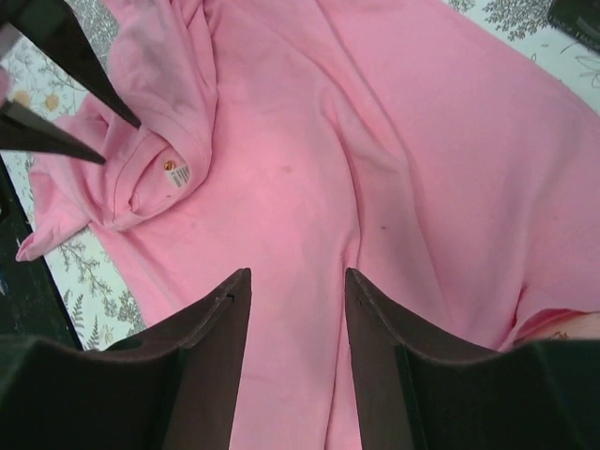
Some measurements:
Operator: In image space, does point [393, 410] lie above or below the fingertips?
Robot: Below
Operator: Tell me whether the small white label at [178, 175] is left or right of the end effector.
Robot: Left
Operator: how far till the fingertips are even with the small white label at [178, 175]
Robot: 16.5 centimetres
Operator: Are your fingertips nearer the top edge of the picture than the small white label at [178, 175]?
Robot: No
